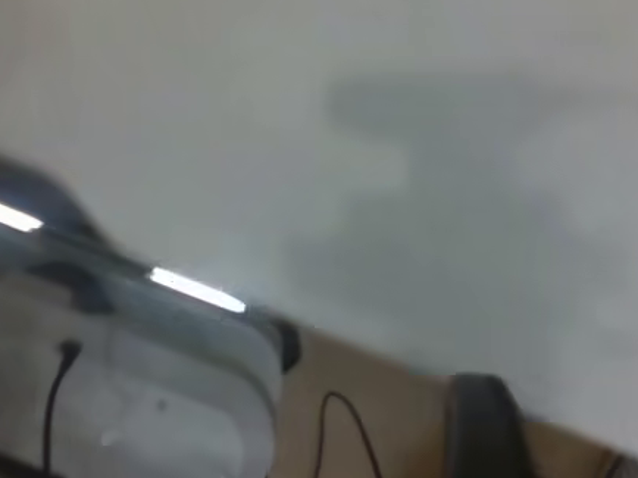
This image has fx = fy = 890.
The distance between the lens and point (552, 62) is 42.3 cm.
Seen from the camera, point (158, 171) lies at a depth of 43.1 cm.
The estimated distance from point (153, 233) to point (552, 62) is 20.7 cm.
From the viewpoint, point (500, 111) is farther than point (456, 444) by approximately 32.0 cm.
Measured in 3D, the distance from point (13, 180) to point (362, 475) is 83.1 cm.
